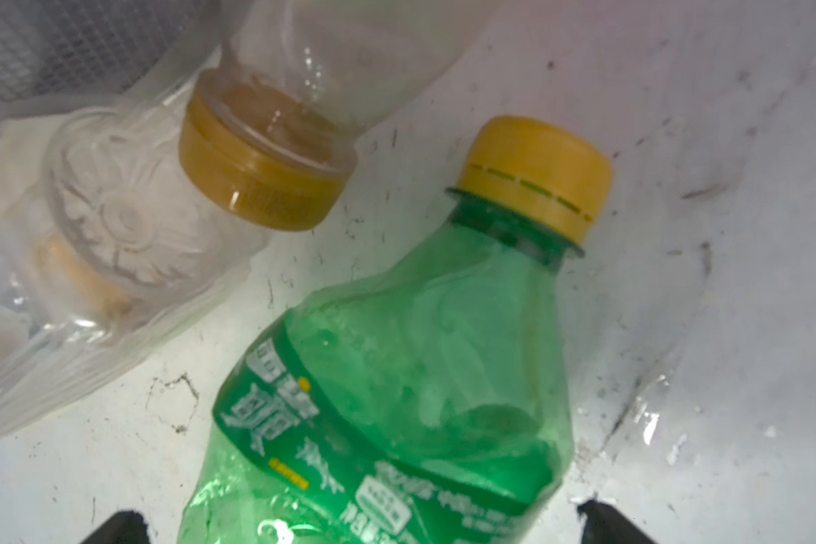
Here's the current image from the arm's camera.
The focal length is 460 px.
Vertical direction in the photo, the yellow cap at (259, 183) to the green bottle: down.
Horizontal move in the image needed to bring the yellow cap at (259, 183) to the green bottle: right.
